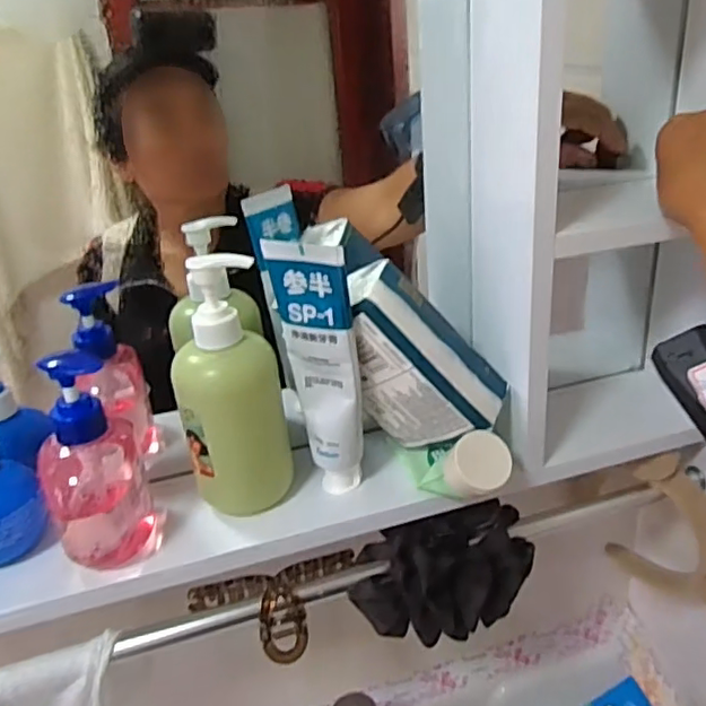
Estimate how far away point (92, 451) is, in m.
0.395
